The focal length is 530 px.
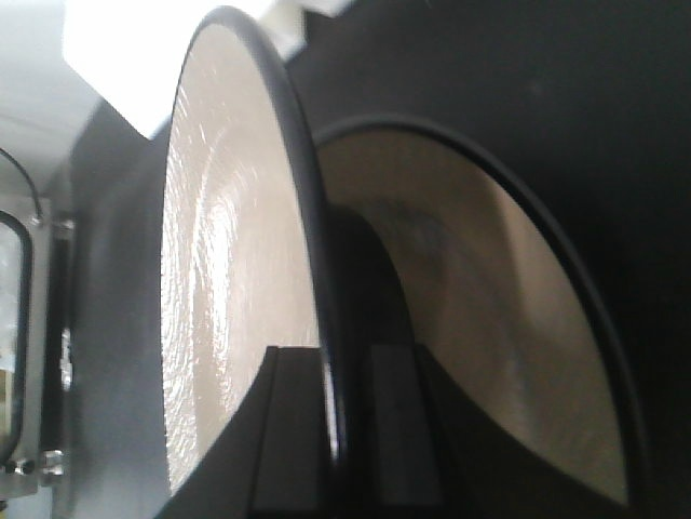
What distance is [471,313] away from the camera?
19.3 centimetres

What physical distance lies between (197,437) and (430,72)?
19.7 centimetres

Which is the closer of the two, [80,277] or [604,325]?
[604,325]

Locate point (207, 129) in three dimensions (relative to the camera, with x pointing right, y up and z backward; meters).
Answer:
(-0.052, 0.044, -0.203)

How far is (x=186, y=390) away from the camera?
0.835 ft

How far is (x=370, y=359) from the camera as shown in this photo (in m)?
0.098

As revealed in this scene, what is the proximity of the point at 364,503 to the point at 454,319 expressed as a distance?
0.427 ft

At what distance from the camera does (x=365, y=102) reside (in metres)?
0.274

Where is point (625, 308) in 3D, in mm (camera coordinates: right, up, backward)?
(89, -20, -169)

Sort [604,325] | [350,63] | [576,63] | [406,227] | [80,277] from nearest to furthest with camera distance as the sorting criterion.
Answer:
[604,325] → [576,63] → [406,227] → [350,63] → [80,277]

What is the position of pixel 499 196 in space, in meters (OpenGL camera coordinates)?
(0.050, 0.016, -0.171)

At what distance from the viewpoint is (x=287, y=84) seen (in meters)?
0.121

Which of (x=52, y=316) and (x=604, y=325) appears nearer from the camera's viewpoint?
(x=604, y=325)

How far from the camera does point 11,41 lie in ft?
2.378

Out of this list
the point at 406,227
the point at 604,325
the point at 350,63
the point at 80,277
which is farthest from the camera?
the point at 80,277

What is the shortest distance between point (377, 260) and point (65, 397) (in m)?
0.879

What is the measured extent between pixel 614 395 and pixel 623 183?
6.9 centimetres

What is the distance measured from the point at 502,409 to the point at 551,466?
11.2 cm

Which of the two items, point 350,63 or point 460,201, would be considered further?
point 350,63

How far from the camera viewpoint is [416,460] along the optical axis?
0.251 ft

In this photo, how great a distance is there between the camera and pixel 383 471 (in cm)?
7.5

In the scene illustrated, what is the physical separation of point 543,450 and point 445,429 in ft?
0.330

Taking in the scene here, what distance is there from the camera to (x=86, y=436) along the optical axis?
2.545ft
